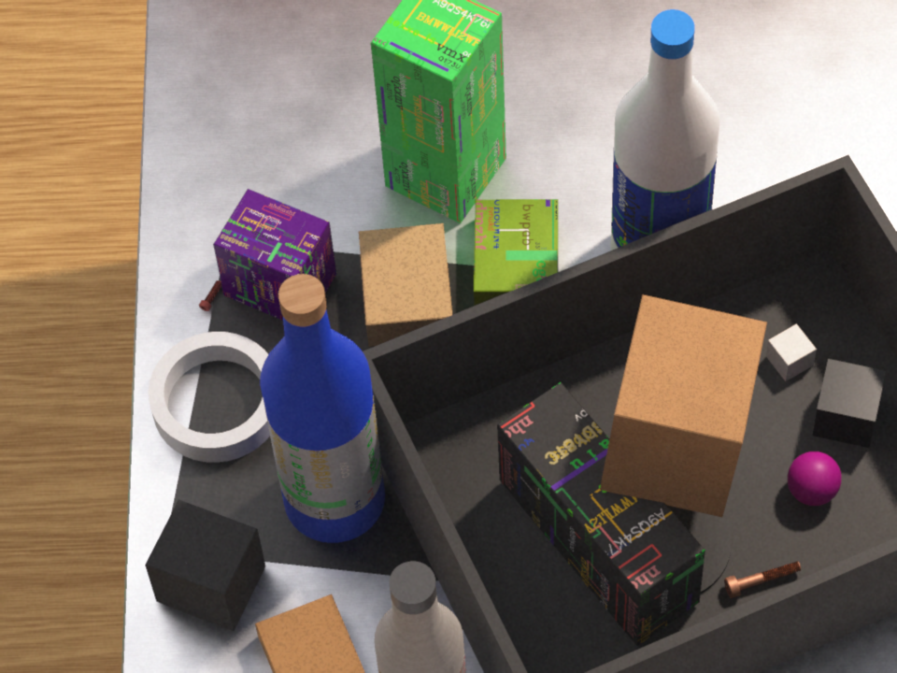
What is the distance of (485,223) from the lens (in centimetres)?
214.3

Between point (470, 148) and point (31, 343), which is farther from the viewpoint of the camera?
point (31, 343)

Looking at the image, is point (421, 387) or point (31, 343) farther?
point (31, 343)

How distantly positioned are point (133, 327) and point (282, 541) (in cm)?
84.6

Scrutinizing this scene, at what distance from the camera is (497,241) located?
84.04 inches

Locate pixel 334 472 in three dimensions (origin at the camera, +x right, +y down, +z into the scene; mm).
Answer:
(-81, 96, 1946)

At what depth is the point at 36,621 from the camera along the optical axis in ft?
8.841

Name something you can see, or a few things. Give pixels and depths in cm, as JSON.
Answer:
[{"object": "block", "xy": [848, 403], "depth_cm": 203.5}]

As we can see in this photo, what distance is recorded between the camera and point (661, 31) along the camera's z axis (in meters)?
1.894

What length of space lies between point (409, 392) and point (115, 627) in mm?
745

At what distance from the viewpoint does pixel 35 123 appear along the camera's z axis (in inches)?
117.40

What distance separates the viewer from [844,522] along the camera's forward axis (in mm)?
2035

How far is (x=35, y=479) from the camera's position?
9.091 feet

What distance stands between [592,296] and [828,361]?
182 millimetres

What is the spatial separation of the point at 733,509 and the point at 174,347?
1.446 ft

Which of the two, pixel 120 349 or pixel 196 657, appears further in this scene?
pixel 120 349

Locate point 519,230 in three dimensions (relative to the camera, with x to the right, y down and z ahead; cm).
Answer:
(5.5, -8.2, 213.9)

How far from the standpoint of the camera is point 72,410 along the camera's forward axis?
2808mm
